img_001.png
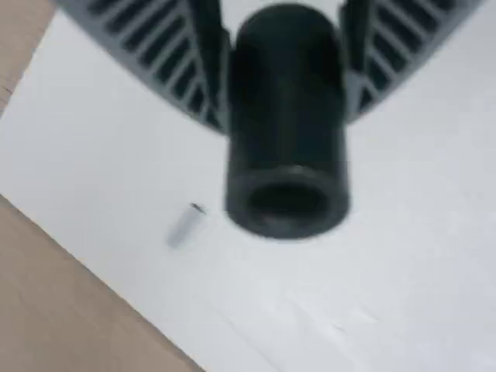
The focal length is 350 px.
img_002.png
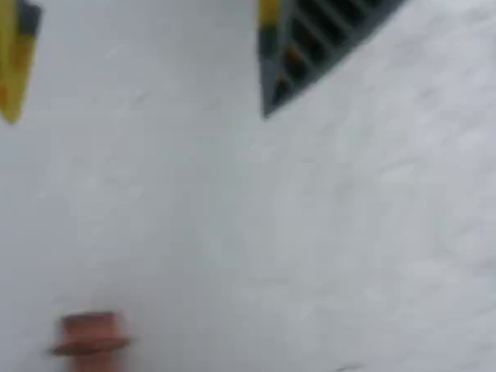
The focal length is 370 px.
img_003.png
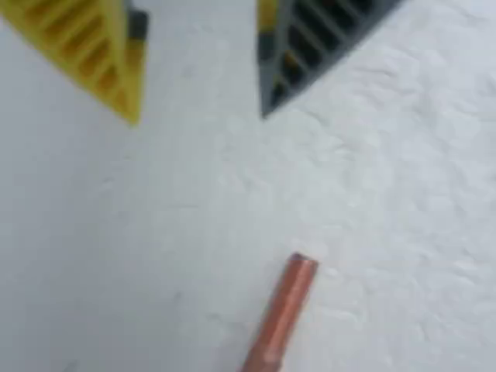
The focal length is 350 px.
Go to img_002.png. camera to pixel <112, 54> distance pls 9 inches.
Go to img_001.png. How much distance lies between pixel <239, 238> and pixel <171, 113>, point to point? 5 inches.
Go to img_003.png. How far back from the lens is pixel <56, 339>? 9 inches.
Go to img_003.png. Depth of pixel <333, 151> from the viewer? 9 inches.
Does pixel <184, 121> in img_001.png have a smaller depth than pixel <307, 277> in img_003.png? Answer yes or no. No.
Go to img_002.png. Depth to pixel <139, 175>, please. 9 inches.
